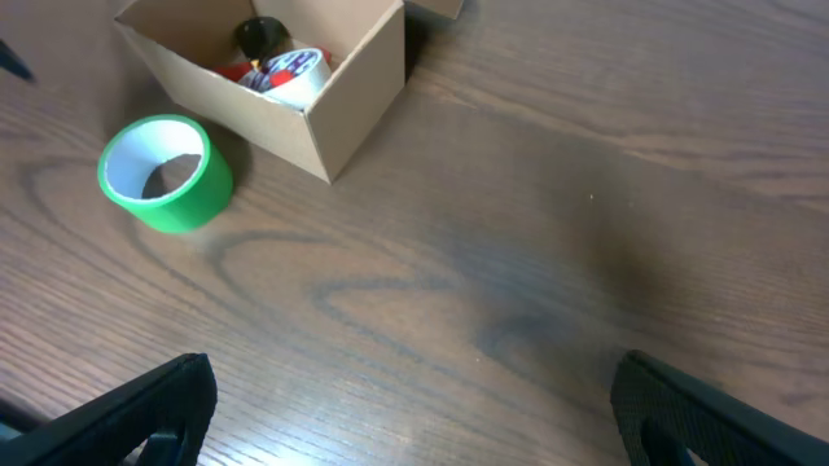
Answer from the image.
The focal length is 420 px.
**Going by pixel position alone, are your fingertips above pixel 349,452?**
Yes

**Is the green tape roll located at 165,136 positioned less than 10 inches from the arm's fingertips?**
No

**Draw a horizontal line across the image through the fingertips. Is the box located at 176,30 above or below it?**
Above

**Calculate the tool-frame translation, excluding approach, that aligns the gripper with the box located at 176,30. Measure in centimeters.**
21.1 centimeters to the left; 8.0 centimeters up

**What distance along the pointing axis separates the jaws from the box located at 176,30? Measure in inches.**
About 13.3 inches

